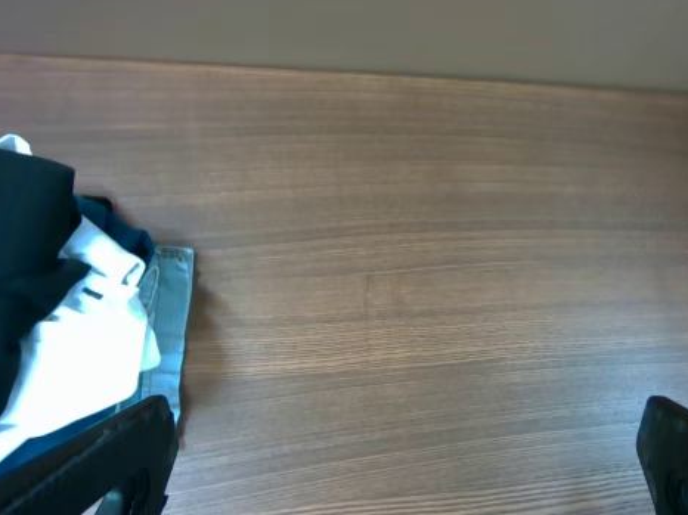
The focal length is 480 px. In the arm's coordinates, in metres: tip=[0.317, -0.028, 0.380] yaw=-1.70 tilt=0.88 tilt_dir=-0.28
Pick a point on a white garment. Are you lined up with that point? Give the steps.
White garment: pixel (87, 331)
Going straight down, the gripper lands at: (330, 451)
Gap right in the image ≈ -0.183 m
Gap up in the image ≈ 0.074 m
Image right, in the arm's axes = (cos(yaw), sin(yaw)) = (cos(-1.70), sin(-1.70)) = (-0.129, -0.992)
Image up, in the arm's axes = (-sin(yaw), cos(yaw)) = (0.992, -0.129)
Move = gap right × image right + gap up × image up = -0.183 × (-0.129, -0.992) + 0.074 × (0.992, -0.129) = (0.097, 0.172) m
New position = tip + move = (0.317, -0.028) + (0.097, 0.172) = (0.414, 0.144) m
Length of the move = √(0.097² + 0.172²) = 0.197 m
Lined up (within 0.02 m)? 0.197 ≥ 0.02, so no
